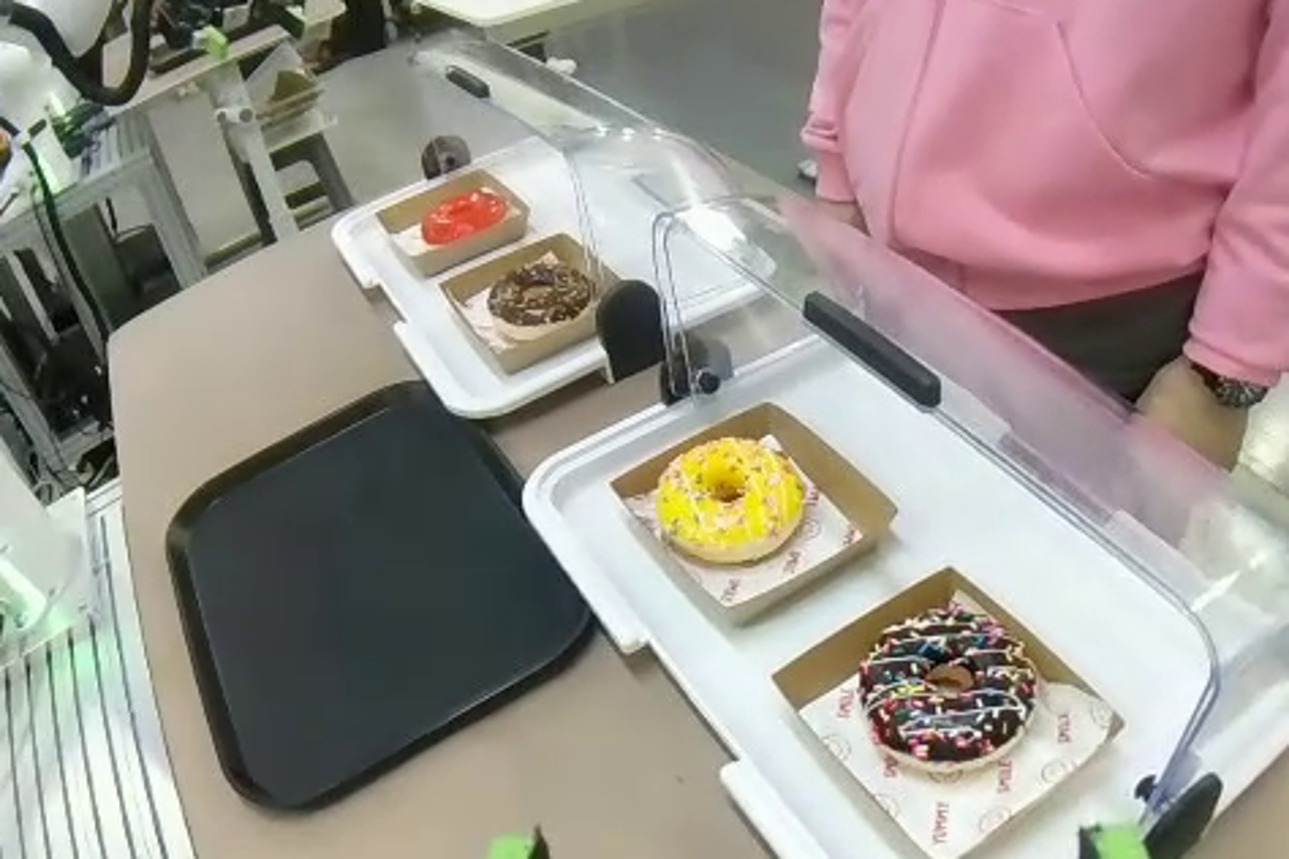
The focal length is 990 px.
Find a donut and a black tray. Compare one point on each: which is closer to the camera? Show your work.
Donut: at (947, 678), depth ≈ 49.8 cm
Black tray: at (373, 596), depth ≈ 65.7 cm
Compare the depths: 49.8 < 65.7
Closer to the camera: donut
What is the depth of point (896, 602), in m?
0.52
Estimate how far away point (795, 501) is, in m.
0.59
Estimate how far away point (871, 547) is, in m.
0.58
